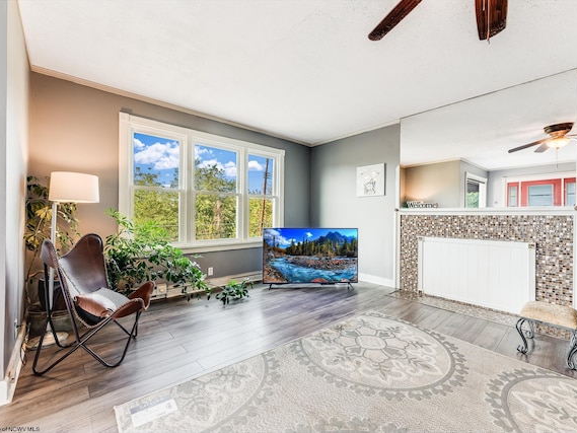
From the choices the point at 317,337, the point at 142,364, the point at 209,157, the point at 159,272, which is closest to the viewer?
the point at 142,364

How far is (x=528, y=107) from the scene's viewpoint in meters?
2.69

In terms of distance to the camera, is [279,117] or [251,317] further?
[279,117]

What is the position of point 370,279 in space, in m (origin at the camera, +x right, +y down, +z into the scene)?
(1.38, 1.05, 4.35)

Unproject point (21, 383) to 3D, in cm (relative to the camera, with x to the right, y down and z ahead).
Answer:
(-174, 110, 180)

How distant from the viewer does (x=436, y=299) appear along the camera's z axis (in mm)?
3441

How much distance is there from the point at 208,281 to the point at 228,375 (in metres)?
2.15

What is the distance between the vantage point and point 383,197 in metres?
4.15

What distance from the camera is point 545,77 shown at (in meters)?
2.57

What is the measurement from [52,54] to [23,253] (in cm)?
184

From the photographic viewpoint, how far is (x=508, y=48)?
216 centimetres

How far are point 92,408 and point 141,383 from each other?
0.88 feet

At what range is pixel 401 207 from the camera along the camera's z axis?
3920 millimetres

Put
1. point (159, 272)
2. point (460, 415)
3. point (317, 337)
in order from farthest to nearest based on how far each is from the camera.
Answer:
point (159, 272)
point (317, 337)
point (460, 415)

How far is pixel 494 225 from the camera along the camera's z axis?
3037mm

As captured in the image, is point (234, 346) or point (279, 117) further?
point (279, 117)

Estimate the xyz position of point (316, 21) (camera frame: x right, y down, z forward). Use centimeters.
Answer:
(22, -146, 197)

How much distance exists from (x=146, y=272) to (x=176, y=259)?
38 cm

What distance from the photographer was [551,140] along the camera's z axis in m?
2.59

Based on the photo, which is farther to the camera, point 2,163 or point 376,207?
point 376,207

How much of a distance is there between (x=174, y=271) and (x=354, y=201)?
119 inches

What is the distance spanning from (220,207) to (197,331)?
200 cm

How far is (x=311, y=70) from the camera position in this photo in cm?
262
